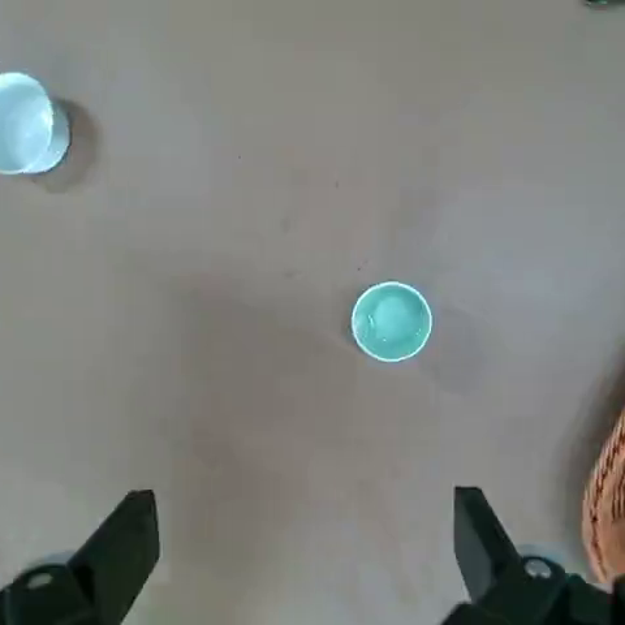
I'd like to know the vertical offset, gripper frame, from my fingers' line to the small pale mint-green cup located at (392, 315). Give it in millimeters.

6 up

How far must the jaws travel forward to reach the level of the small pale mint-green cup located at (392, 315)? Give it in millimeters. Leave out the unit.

413

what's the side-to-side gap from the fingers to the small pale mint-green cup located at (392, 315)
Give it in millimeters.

68 to the right

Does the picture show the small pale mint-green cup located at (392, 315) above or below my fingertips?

above

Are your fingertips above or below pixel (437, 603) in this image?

above

